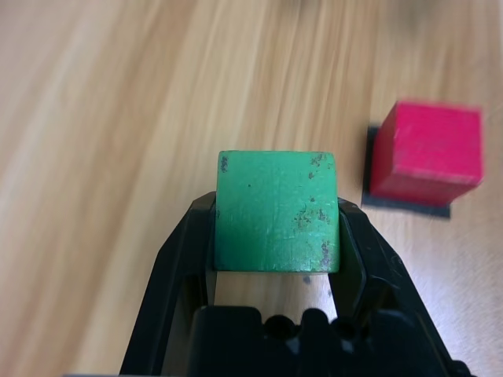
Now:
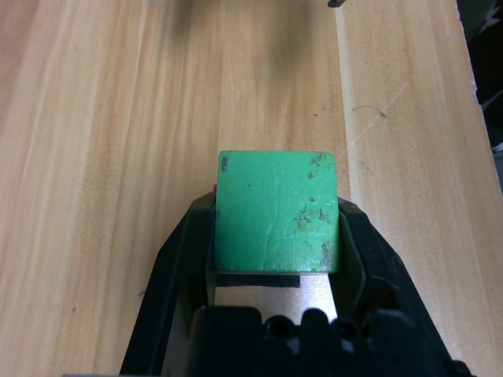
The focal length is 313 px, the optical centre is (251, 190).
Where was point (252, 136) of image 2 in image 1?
[402, 70]
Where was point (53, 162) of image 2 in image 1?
[210, 77]
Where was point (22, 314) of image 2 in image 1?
[178, 198]
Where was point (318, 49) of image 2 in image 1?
out of view
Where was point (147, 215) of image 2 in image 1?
[294, 130]
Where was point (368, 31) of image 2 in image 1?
out of view
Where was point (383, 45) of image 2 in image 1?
out of view
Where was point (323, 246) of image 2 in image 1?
moved
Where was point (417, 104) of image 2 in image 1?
out of view
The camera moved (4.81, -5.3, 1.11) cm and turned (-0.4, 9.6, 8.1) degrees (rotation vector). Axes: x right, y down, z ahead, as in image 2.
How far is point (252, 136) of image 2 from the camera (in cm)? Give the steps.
In image 1: (402, 70)
Lens distortion: small
Without the rotation = (402, 70) rotated by (0.4, -9.6, -8.1) degrees = (325, 59)
Shift in y = 59 − 136 = -77 px
Pixels from centre = 59 − 190 = -131 px
Depth = (focal length × move down − pixels from centre × move ahead) / shift = (313 × (-5.3) − (-131) × 1.11) / (-77) = (-1658.9 − (-145.41)) / (-77) = -1513.49 / (-77) = 19.7 cm
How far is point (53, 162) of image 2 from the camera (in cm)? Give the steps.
In image 1: (210, 77)
Lens distortion: small
Without the rotation = (210, 77) rotated by (0.4, -9.6, -8.1) degrees = (138, 81)
Shift in x = 138 − 53 = 85 px
Pixels from centre = 138 − 251 = -113 px
Depth = (focal length × move right − pixels from centre × move ahead) / shift = (313 × 4.81 − (-113) × 1.11) / 85 = (1505.53 − (-125.43)) / 85 = 1630.96 / 85 = 19.2 cm
